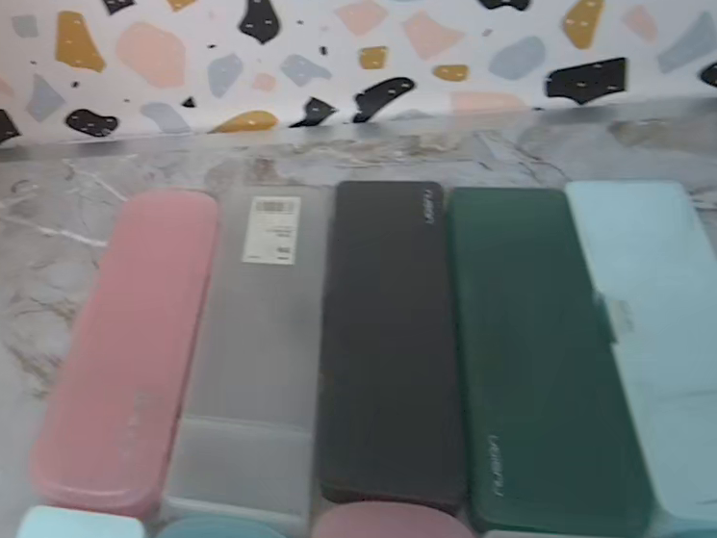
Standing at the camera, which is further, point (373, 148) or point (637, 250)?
point (373, 148)

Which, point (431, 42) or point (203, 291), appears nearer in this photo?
point (203, 291)

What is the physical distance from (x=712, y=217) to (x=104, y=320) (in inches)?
14.92

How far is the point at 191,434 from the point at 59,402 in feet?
0.275

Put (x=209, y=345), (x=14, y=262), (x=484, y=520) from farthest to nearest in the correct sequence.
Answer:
(x=14, y=262) → (x=209, y=345) → (x=484, y=520)

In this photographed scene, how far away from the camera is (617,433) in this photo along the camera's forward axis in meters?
0.345

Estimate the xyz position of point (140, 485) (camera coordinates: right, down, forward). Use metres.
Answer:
(-0.112, 0.103, 0.321)

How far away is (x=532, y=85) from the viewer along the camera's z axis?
56.0cm

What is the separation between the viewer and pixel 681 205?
437 millimetres

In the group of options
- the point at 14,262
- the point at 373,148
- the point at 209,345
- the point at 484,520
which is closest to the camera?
the point at 484,520

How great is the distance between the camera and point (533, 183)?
0.487 m

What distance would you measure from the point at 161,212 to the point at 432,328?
197 millimetres

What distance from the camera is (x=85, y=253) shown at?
0.437 meters

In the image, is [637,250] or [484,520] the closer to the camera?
[484,520]

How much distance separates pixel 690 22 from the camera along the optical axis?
53.9 centimetres

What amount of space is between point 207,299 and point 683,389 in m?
0.241

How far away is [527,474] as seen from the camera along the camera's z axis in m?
0.331

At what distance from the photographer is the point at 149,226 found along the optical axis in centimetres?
43.2

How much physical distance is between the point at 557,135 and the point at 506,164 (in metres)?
0.049

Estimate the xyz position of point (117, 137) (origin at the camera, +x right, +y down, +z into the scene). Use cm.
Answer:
(-21.6, -11.0, 54.4)

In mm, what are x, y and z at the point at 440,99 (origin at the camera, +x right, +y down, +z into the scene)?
(60, -131, 560)

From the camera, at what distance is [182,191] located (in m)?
0.479

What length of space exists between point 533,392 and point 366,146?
228mm
